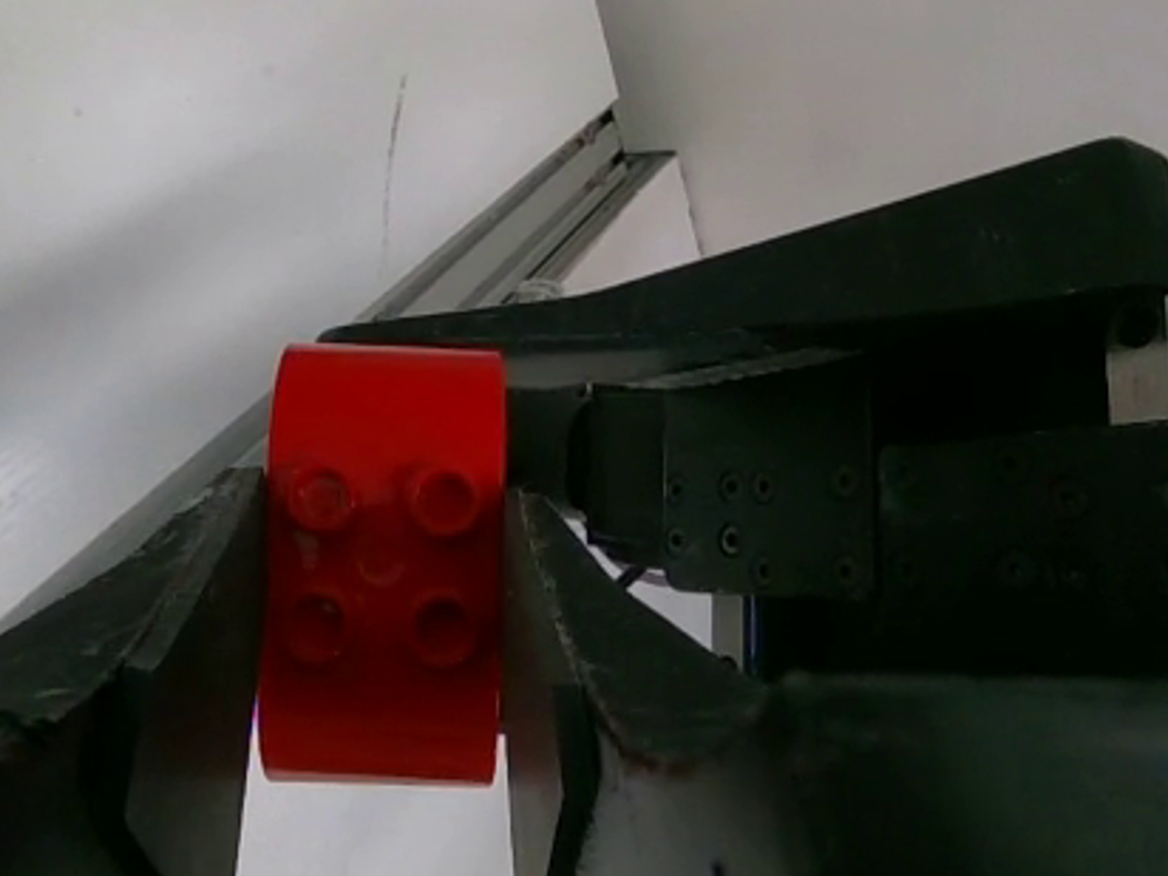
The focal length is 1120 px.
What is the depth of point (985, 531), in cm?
16.2
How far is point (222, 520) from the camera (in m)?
0.123
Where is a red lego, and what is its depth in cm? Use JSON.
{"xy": [378, 599], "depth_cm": 14.7}
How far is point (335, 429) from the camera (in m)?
0.152
